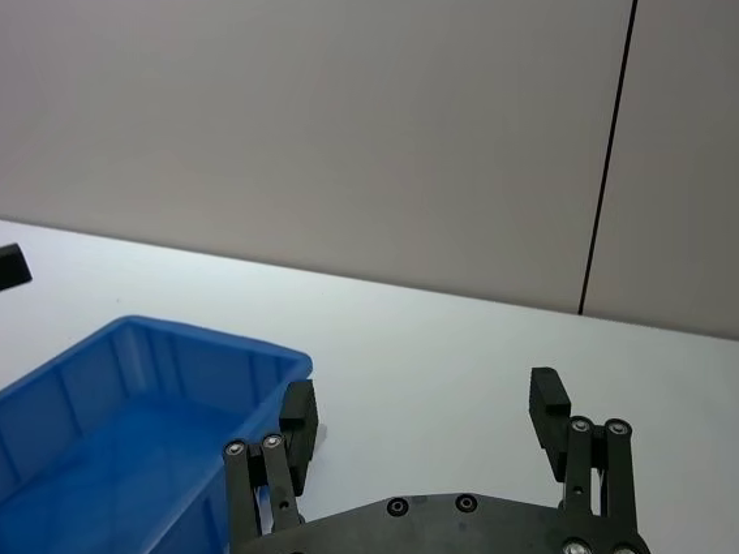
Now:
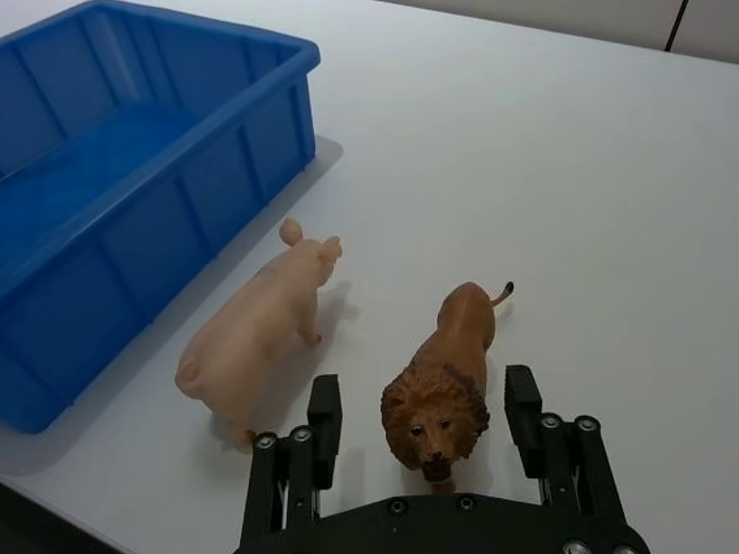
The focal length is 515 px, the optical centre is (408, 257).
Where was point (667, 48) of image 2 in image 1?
[580, 312]
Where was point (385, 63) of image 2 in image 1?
[356, 339]
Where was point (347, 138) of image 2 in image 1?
[330, 419]
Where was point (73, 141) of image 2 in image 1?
[87, 438]
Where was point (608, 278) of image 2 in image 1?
hidden
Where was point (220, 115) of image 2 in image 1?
[240, 436]
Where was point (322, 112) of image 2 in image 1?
hidden
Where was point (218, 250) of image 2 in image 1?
[225, 549]
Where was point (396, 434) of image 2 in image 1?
out of view
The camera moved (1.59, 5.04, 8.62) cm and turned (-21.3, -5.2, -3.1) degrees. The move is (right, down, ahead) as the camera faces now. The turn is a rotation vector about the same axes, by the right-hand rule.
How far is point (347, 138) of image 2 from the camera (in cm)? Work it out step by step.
Same point in image 1: (330, 419)
Lens distortion: small
With the camera's turn undone = (330, 419) rotated by (21.3, 5.2, 3.1) degrees = (377, 219)
Disparity in y = 219 − 138 = 81 px
Pixels from centre = 219 − 257 = -38 px
Depth = (focal length × move down − pixels from centre × move ahead) ÷ disparity = (515 × 5.04 − (-38) × 8.62) ÷ 81 = (2595.6 − (-327.56)) ÷ 81 = 2923.16 ÷ 81 = 36.1 cm
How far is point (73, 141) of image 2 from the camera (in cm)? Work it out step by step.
Same point in image 1: (87, 438)
Lens distortion: small
With the camera's turn undone = (87, 438) rotated by (21.3, 5.2, 3.1) degrees = (159, 221)
Disparity in x = 159 − 73 = 86 px
Pixels from centre = 159 − 408 = -249 px
Depth = (focal length × move right − pixels from centre × move ahead) ÷ disparity = (515 × 1.59 − (-249) × 8.62) ÷ 86 = (818.85 − (-2146.38)) ÷ 86 = 2965.23 ÷ 86 = 34.5 cm
